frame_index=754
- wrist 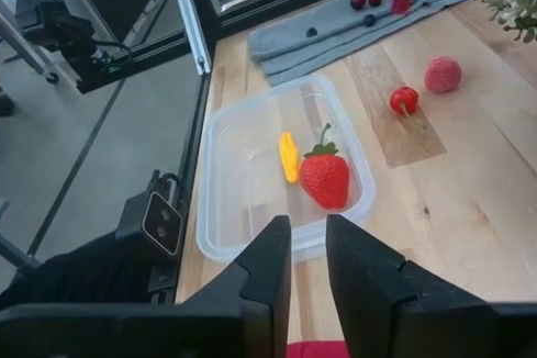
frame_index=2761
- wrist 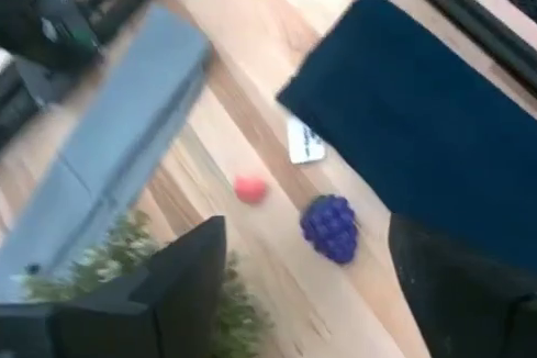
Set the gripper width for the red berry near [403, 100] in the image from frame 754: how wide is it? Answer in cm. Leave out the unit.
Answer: 2.7
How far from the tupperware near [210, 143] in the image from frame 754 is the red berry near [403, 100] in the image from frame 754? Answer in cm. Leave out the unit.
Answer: 17.6
